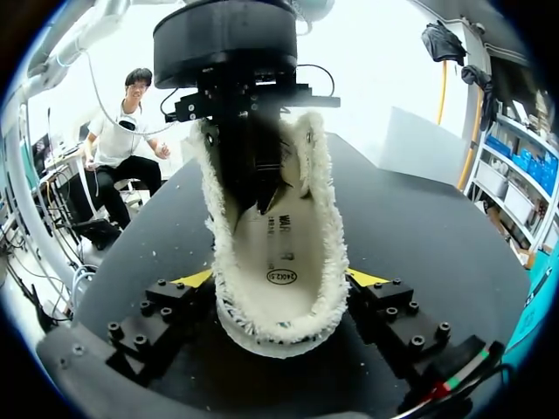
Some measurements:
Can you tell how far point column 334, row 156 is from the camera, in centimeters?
38.6
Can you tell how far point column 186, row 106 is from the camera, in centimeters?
10.3
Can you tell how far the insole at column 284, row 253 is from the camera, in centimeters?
12.0
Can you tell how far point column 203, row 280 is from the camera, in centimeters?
8.6
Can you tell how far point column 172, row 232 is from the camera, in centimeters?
15.6
